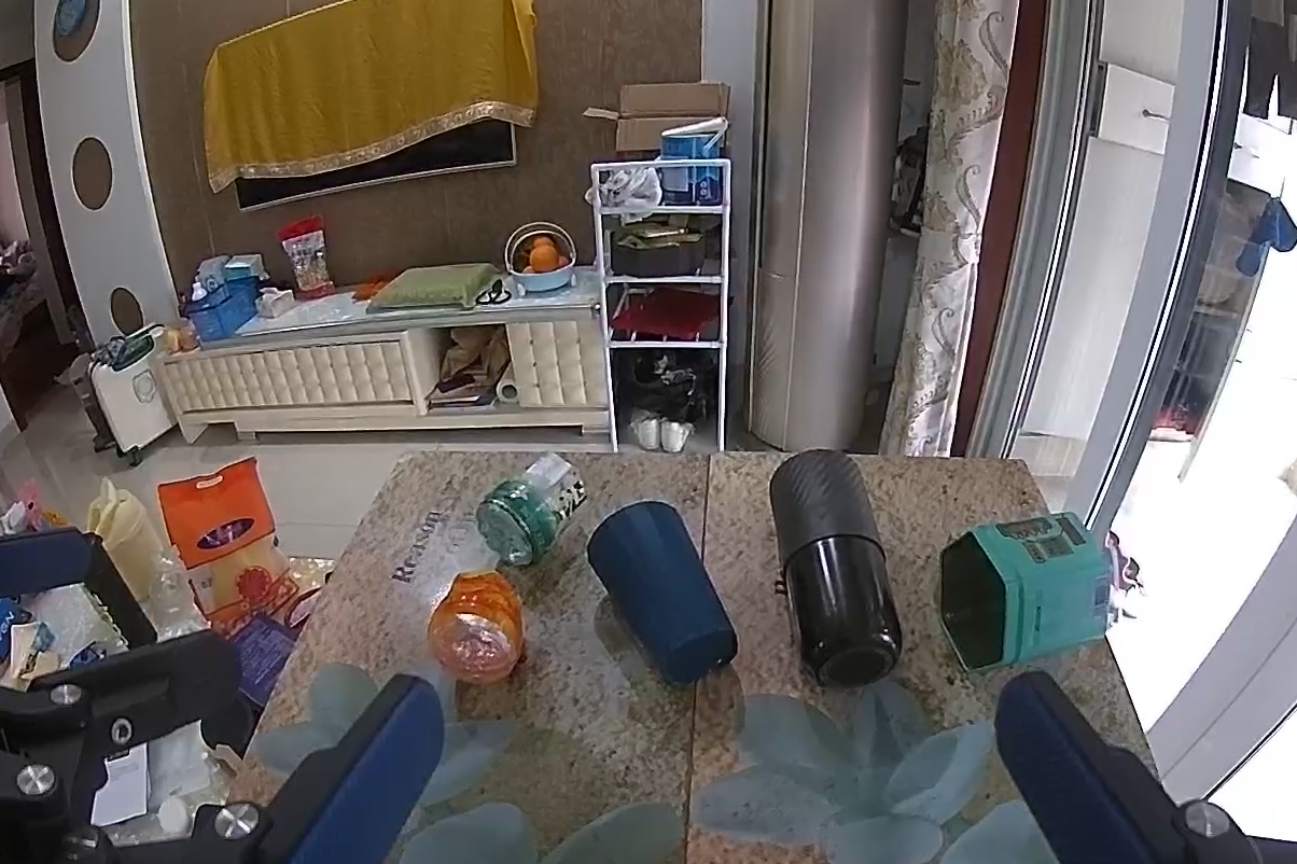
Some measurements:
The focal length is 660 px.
Query: Give me the width of the black tumbler, please. [m] Just the number.
Result: 0.072
Query: Where in the image do you see a teal hexagonal tin, and how far from the camera (in m)?
Result: [1024, 589], 0.372m
Query: Where in the image do you see an orange jar, and how far from the camera (in m)?
Result: [474, 627], 0.395m
Query: Find a green jar and give the pixel.
Result: [528, 510]
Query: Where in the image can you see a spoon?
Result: no spoon in view
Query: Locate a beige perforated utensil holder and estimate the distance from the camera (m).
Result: no beige perforated utensil holder in this image
